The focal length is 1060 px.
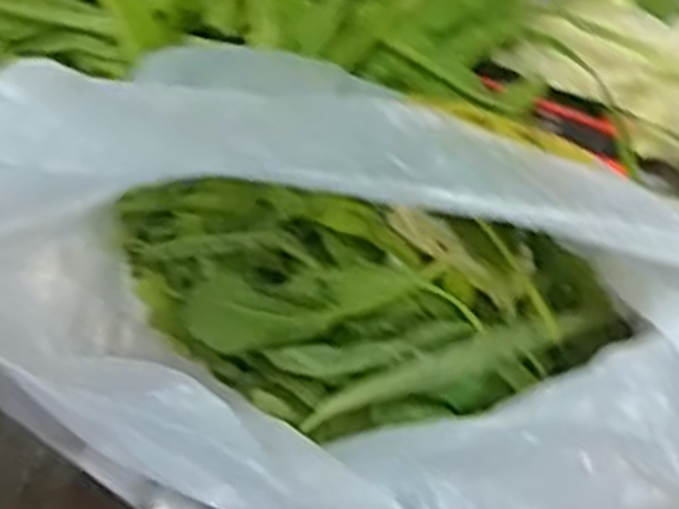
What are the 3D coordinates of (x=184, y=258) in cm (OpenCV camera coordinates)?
(-6.3, 0.2, 45.9)

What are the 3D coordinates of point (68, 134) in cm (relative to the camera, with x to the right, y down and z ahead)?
(-7.4, -3.3, 31.5)

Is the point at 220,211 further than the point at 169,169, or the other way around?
the point at 220,211

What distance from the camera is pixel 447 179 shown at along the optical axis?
0.341m

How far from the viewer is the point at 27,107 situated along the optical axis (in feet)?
1.057

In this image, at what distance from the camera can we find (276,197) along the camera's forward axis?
43.4 cm

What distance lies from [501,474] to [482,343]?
6.8 centimetres

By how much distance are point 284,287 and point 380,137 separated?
0.096 m

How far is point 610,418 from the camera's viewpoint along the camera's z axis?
14.04 inches

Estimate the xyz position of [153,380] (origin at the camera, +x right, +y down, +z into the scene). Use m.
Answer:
(-0.062, 0.043, 0.377)

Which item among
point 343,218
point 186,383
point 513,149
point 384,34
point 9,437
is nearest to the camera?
point 513,149

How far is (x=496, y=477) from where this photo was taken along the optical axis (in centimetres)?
36.4

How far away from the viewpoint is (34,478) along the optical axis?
3.916 ft

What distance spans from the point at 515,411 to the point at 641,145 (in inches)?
6.77

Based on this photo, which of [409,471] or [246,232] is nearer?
[409,471]

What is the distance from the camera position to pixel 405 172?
340 mm

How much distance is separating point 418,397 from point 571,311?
0.254ft

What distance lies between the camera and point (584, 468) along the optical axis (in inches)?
14.10

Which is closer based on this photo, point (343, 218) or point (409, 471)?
point (409, 471)

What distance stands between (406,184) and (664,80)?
0.222 meters

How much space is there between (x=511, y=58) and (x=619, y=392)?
210 millimetres

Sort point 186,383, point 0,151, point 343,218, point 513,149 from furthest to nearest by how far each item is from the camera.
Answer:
point 343,218
point 186,383
point 513,149
point 0,151

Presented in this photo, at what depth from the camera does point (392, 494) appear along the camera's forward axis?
0.369m
